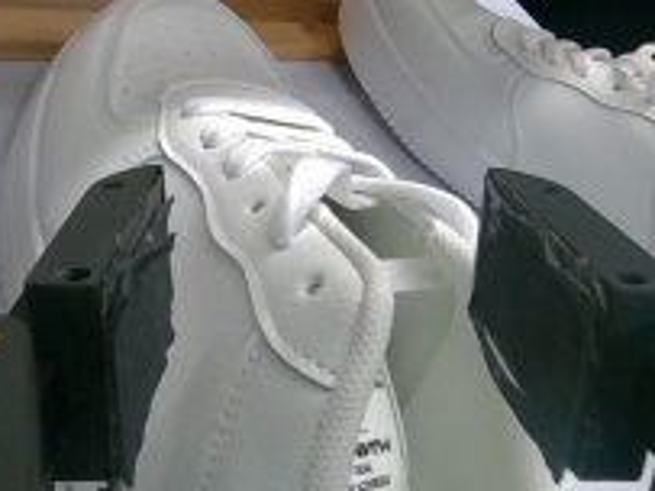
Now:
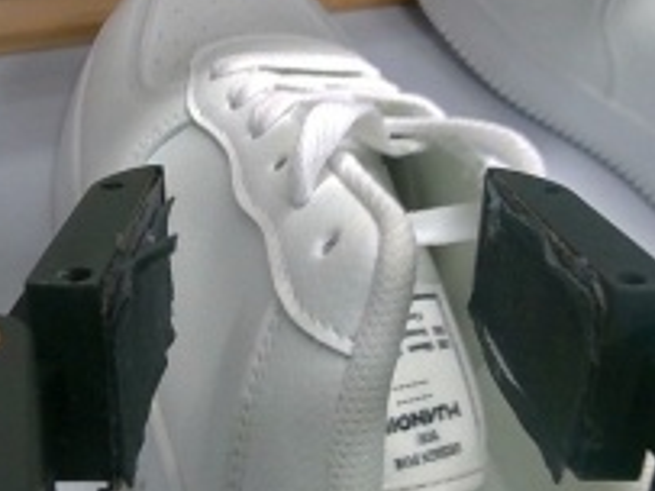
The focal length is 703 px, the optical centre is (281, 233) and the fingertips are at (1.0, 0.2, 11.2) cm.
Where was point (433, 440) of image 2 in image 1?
[367, 472]
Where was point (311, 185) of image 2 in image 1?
[292, 231]
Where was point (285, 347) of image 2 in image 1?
[265, 377]
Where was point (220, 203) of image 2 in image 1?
[195, 237]
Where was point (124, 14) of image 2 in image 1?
[89, 41]
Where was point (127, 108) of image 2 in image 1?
[94, 134]
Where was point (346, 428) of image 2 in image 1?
[324, 453]
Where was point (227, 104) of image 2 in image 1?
[199, 144]
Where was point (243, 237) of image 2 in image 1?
[221, 272]
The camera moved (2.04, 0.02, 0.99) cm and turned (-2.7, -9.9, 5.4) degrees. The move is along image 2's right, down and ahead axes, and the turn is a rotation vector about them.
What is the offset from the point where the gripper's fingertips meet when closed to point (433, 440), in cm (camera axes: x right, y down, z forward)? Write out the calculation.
In image 1: (367, 472)
Lens distortion: small
Corrected for the turn = (367, 472) rotated by (2.7, 9.9, -5.4) degrees = (513, 429)
Disparity in x = 513 − 433 = 80 px
Pixels from centre = 513 − 281 = 232 px
Depth = (focal length × move right − pixels from centre × move ahead) / disparity = (703 × 2.04 − 232 × 0.99) / 80 = (1434.12 − 229.68) / 80 = 1204.44 / 80 = 15.1 cm
Right of the camera = (x − centre x) × depth / focal length = (433 − 281) × 15.1 / 703 = 3.3 cm
Down from the camera = (y − centre y) × depth / focal length = (440 − 233) × 15.1 / 703 = 4.4 cm
From the fingertips = (right, down, depth) − fingertips = (3.3, 4.4, 15.1) − (1.0, 0.2, 11.2) = (2.3, 4.2, 3.9) cm
Between the fingers? no
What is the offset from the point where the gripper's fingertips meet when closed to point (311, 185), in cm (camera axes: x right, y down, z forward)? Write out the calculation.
In image 1: (292, 231)
Lens distortion: small
Corrected for the turn = (292, 231) rotated by (2.7, 9.9, -5.4) degrees = (413, 191)
Disparity in x = 413 − 311 = 102 px
Pixels from centre = 413 − 281 = 132 px
Depth = (focal length × move right − pixels from centre × move ahead) / disparity = (703 × 2.04 − 132 × 0.99) / 102 = (1434.12 − 130.68) / 102 = 1303.44 / 102 = 12.8 cm
Right of the camera = (x − centre x) × depth / focal length = (311 − 281) × 12.8 / 703 = 0.5 cm
Down from the camera = (y − centre y) × depth / focal length = (185 − 233) × 12.8 / 703 = -0.9 cm
From the fingertips = (right, down, depth) − fingertips = (0.5, -0.9, 12.8) − (1.0, 0.2, 11.2) = (-0.5, -1.1, 1.6) cm
Between the fingers? no
